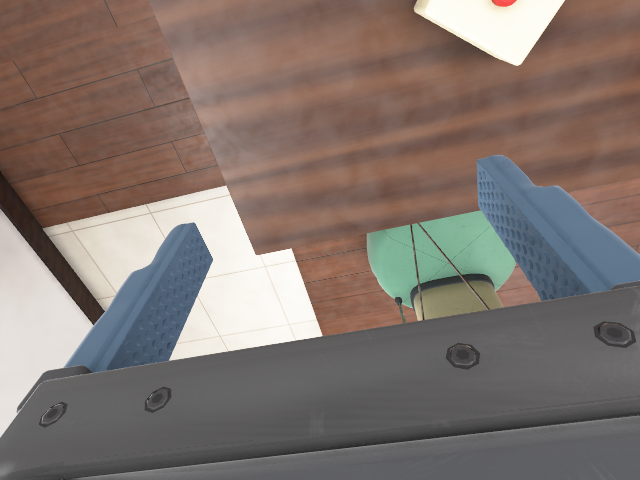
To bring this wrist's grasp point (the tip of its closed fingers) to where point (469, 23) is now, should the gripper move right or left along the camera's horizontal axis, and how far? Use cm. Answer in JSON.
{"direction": "right", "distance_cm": 11.9}

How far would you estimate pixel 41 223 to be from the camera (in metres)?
1.530

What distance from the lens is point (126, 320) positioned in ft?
0.360

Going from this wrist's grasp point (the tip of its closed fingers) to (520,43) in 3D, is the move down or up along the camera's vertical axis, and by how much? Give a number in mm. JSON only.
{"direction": "up", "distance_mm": 157}

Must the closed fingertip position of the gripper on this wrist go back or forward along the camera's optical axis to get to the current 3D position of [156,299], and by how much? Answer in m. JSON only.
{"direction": "back", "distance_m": 0.032}

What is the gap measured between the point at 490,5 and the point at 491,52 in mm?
39

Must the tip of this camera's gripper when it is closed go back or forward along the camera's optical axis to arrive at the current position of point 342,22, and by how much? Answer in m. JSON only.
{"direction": "forward", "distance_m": 0.216}

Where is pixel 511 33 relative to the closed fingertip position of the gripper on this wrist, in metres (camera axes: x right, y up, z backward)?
(0.156, 0.163, -0.170)

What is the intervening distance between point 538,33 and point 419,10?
0.101 m

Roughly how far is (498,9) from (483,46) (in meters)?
0.028

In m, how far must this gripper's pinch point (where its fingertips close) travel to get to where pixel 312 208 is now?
0.329

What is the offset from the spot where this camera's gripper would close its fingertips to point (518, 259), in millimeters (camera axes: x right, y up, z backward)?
(54, -16, 38)

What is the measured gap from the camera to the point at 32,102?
127.1 cm

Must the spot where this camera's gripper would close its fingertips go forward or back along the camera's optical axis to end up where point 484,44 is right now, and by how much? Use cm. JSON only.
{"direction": "forward", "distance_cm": 17.5}

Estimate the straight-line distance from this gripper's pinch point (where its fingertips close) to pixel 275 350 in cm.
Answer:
9.1

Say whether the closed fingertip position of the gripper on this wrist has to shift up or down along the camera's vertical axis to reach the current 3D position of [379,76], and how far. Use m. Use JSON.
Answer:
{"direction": "up", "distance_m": 0.158}

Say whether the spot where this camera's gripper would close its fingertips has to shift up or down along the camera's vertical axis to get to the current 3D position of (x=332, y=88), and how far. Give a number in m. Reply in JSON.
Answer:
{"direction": "up", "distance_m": 0.149}

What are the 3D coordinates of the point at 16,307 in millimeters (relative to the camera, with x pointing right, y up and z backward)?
(-1095, -243, -1378)

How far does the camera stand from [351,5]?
36.0 cm

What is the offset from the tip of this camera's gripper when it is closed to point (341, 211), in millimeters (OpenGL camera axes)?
(22, 25, -328)
